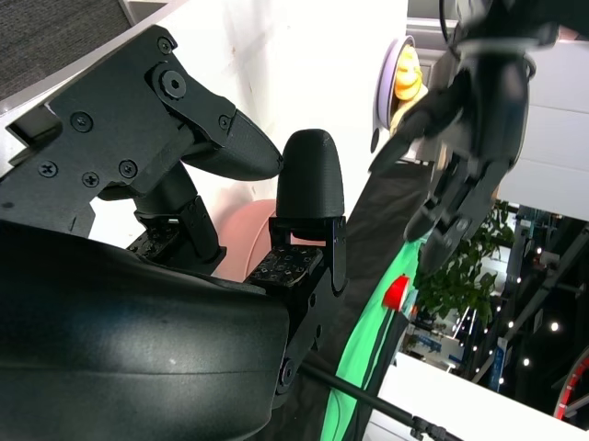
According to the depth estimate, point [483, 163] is 0.27 meters from the camera.
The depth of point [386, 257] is 1.00 meters.
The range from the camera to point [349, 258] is 1.00 meters.
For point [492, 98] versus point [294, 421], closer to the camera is point [492, 98].
